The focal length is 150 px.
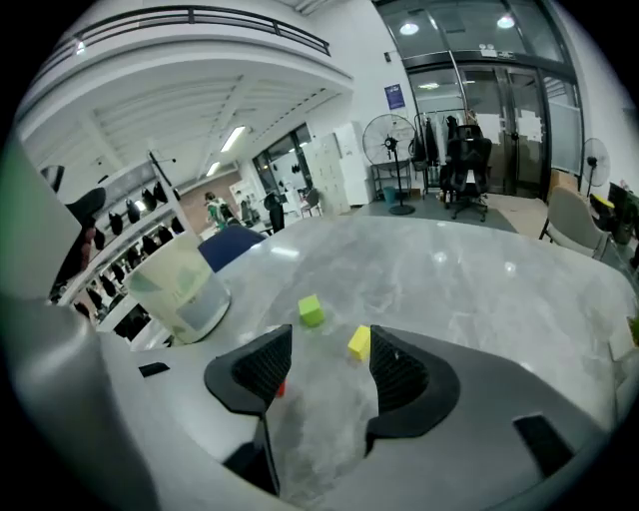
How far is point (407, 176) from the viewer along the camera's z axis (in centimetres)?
258.1

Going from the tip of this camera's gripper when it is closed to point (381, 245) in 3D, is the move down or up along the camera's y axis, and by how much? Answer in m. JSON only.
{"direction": "up", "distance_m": 0.075}

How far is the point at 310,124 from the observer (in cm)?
303.6

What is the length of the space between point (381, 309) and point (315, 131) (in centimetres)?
426.1

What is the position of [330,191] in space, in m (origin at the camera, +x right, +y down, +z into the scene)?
(0.087, -1.516, 3.438)

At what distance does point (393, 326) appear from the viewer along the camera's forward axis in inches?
7.02

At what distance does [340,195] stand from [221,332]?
3.484m

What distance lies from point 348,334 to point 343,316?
0.102 feet

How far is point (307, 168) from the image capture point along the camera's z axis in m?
4.384

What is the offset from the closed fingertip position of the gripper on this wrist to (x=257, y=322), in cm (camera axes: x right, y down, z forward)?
(-12.3, 7.4, 14.4)

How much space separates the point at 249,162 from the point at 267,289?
652.8cm

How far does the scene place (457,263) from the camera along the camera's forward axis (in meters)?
0.219

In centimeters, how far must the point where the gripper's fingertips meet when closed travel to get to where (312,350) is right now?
11.0

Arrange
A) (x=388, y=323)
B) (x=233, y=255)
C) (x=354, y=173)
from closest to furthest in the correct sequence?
(x=388, y=323)
(x=233, y=255)
(x=354, y=173)

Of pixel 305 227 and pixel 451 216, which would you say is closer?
pixel 305 227

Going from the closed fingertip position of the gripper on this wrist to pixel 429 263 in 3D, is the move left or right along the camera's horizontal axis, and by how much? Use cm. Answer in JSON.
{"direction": "right", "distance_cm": 19.3}

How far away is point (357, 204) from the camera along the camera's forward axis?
3.164 metres

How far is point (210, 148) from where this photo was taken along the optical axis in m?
2.783

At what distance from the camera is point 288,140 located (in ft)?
13.254

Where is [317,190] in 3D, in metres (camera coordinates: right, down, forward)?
(-0.261, -1.638, 3.648)

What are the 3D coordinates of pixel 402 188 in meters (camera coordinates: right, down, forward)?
(1.555, -1.372, 2.779)

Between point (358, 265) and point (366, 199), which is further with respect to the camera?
point (366, 199)

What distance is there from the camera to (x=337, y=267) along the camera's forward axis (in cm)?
31.7

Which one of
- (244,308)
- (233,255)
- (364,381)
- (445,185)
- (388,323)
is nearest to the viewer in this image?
(364,381)

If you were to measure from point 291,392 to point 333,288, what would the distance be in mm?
175

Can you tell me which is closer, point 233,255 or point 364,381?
point 364,381

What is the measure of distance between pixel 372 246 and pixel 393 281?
0.407 ft
